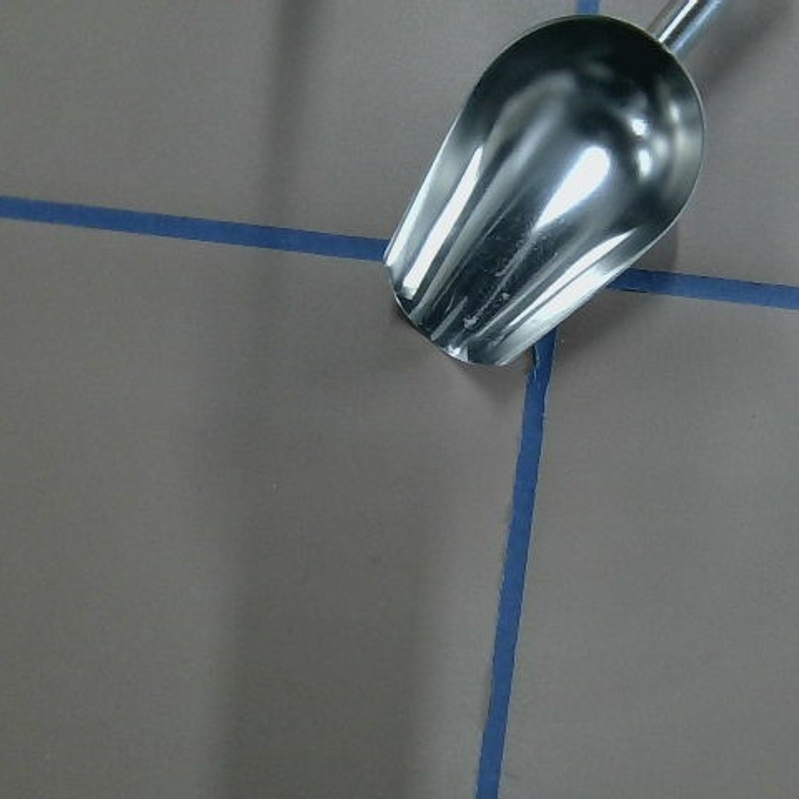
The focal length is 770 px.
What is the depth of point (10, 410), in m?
0.35
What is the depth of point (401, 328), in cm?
34.6
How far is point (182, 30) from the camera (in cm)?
35.2
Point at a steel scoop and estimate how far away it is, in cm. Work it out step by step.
Position in the image: (563, 170)
Edges: (457, 356), (645, 32)
Apparent size = sqrt((645 - 457)**2 + (356 - 32)**2) = 375 px
Actual size ~ 14.9 cm
Depth = focal length * actual size / apparent size = 770 * 14.9 / 375 = 30.6 cm
